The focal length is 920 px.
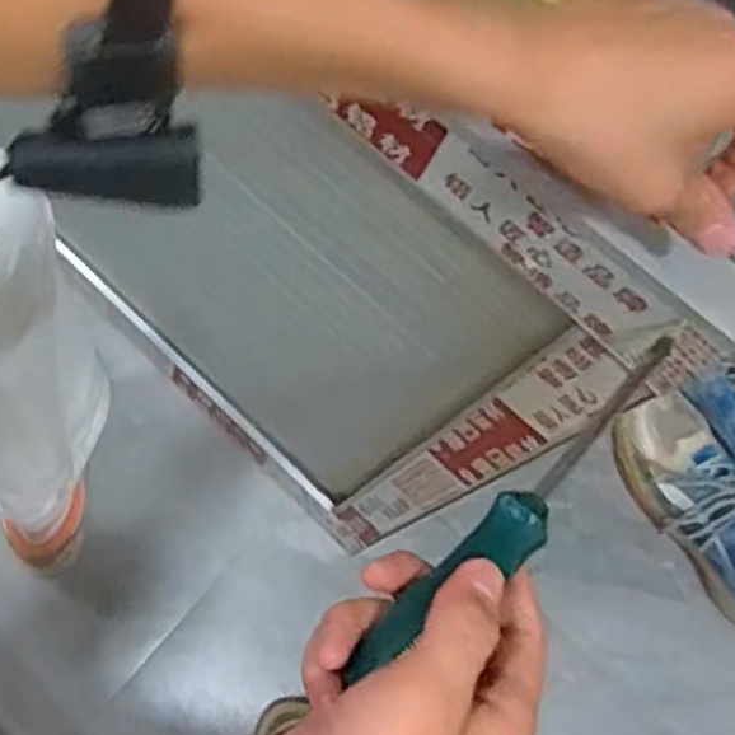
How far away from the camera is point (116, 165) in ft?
1.03

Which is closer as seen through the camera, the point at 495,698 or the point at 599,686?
the point at 495,698

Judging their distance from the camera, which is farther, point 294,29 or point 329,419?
point 329,419

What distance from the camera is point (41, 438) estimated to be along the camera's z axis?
775 mm

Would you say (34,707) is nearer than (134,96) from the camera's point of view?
No

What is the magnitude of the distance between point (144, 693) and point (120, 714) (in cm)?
3.0

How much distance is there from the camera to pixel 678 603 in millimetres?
1081

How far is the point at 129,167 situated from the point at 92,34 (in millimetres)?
60

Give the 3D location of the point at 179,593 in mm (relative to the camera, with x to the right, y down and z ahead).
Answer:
(-197, 227, 960)

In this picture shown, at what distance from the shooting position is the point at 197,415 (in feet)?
3.25

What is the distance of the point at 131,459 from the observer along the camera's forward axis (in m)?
0.99

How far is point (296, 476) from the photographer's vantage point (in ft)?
3.17

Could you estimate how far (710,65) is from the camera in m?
0.32

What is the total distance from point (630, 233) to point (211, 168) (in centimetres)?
47.3

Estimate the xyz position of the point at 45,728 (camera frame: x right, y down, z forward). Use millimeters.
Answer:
(-321, 351, 920)

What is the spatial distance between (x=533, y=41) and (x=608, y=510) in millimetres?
853

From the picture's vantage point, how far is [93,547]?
97.3cm

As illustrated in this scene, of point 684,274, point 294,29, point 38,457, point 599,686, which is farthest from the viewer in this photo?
point 599,686

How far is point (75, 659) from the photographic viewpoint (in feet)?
3.10

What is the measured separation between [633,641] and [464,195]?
74.3 centimetres

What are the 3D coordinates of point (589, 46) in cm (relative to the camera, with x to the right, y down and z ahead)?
(7.1, -10.6, 30.5)

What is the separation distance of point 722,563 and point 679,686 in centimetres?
13.5

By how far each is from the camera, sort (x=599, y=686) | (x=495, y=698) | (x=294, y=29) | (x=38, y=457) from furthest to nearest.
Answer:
(x=599, y=686)
(x=38, y=457)
(x=495, y=698)
(x=294, y=29)
